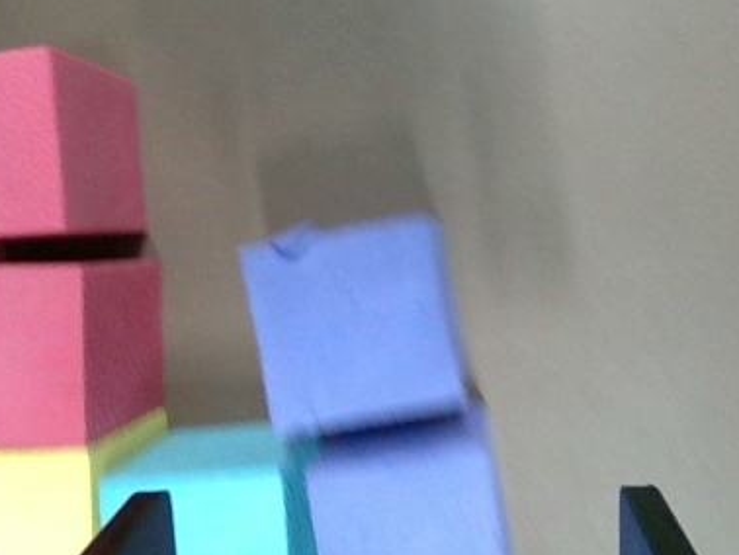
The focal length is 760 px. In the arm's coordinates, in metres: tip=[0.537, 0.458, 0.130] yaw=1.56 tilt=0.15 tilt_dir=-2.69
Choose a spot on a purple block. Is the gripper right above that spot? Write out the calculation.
Purple block: at (407, 511)
Where the gripper would land: (427, 418)
Gap right in the picture ~ -0.007 m
Gap up in the picture ~ -0.028 m
Picture right, in the arm's axes = (cos(yaw), sin(yaw)) = (cos(1.56), sin(1.56)) = (0.011, 1.000)
Picture up, in the arm's axes = (-sin(yaw), cos(yaw)) = (-1.000, 0.011)
Move = gap right * picture right + gap up * picture up = -0.007 * (0.011, 1.000) + (-0.028) * (-1.000, 0.011) = (0.028, -0.007) m
Target = tip + move = (0.537, 0.458) + (0.028, -0.007) = (0.565, 0.451) m
Length of the move = sqrt(0.028**2 + (-0.007)**2) = 0.029 m
Lined up (within 0.02 m)? 0.029 >= 0.02, so no
